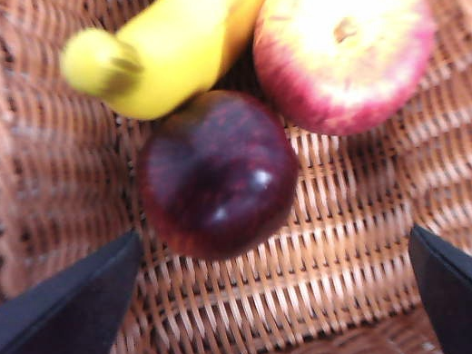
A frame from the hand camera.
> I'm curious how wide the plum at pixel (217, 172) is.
5.6 cm, roughly.
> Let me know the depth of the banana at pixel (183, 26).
14.9 cm, roughly.
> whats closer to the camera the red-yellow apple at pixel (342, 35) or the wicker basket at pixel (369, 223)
The red-yellow apple.
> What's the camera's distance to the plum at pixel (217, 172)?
Roughly 13.2 cm from the viewpoint.
